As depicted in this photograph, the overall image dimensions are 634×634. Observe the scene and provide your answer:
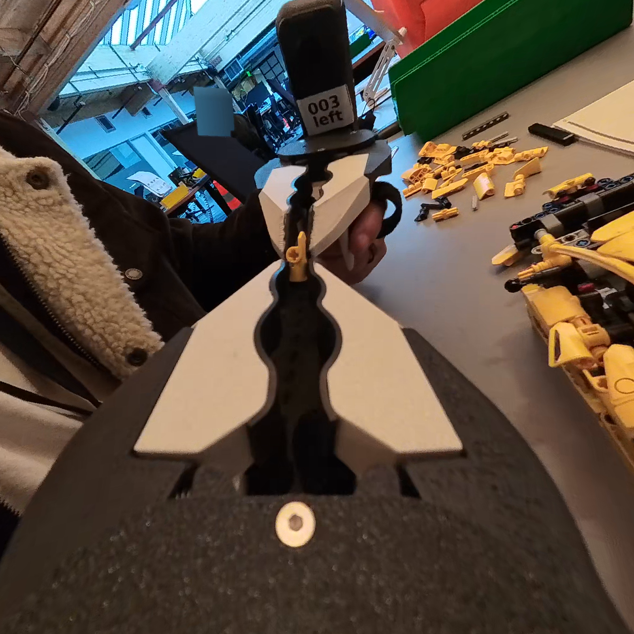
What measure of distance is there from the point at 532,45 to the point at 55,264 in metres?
0.601

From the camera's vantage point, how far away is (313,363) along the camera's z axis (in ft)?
0.870

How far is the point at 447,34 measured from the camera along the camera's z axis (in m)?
0.564

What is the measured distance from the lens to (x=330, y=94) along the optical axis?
23.0 cm

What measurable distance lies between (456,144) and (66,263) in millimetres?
482

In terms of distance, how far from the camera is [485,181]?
33.0 cm

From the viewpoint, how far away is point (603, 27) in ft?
1.335

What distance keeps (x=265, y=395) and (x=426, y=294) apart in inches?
9.04

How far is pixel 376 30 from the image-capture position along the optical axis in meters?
0.882

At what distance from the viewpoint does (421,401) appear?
0.249 feet

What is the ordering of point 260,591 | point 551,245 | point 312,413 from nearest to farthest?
point 260,591 < point 551,245 < point 312,413

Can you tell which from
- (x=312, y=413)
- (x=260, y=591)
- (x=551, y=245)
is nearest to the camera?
(x=260, y=591)

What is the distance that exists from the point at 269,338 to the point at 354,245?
0.384 feet

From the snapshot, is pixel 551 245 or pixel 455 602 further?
pixel 551 245

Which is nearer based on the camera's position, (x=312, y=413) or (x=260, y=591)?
(x=260, y=591)

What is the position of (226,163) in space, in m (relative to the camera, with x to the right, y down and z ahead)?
(-0.342, -0.578, 1.163)

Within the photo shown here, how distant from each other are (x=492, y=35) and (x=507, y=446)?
55.6 centimetres

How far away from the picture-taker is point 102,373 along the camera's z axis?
250 millimetres

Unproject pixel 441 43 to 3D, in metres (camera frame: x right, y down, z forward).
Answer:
(0.223, -0.499, 0.575)

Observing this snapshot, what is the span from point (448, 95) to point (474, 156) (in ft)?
0.529

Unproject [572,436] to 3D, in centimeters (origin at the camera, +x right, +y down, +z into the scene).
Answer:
(11.6, 5.3, 15.9)

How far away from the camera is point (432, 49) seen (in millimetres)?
581

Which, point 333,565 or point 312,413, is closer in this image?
point 333,565
